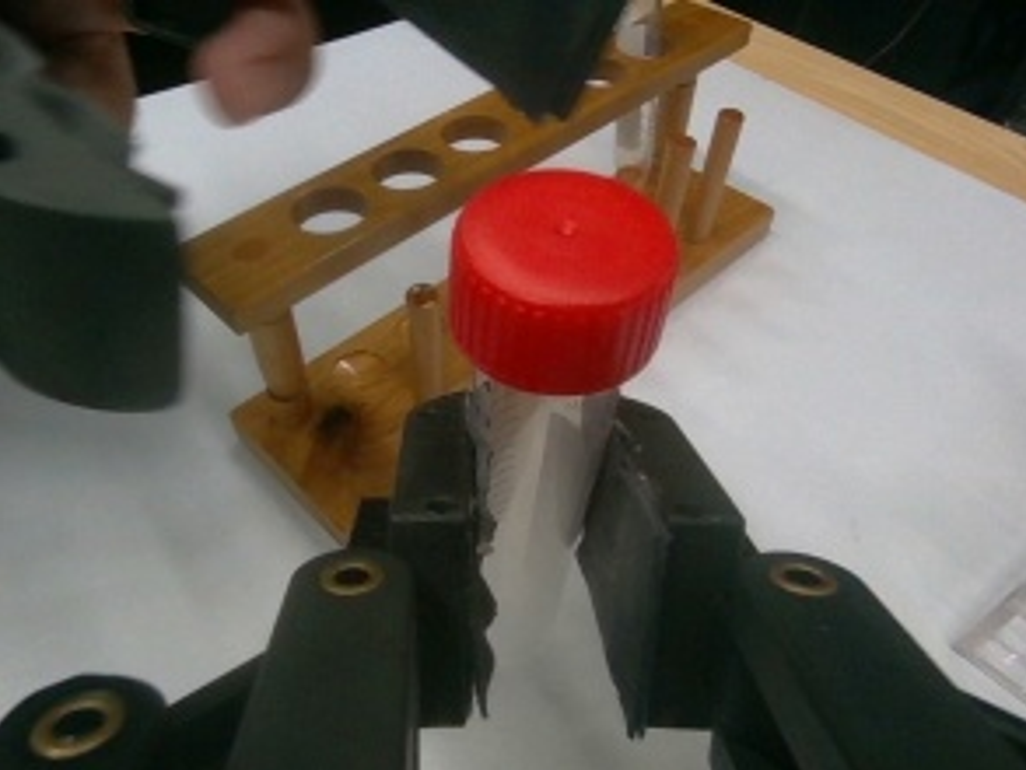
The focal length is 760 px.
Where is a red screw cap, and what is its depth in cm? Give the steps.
Location: (562, 292)
Edges: (449, 281), (674, 281)
Size in the image = 674 − 449 = 225 px
Real size ≈ 1.7 cm
Distance from the camera = focal length × real size / size in the image = 760 × 1.7 / 225 = 5.7 cm
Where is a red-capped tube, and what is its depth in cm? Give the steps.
Location: (562, 351)
Edges: (563, 169), (563, 397)
Size in the image = 397 − 169 = 228 px
Real size ≈ 1.8 cm
Distance from the camera = focal length × real size / size in the image = 760 × 1.8 / 228 = 6.0 cm
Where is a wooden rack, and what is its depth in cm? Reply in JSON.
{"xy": [418, 211], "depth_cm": 22.1}
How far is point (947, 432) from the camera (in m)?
0.270
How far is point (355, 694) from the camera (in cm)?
5.5
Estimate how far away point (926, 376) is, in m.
0.288
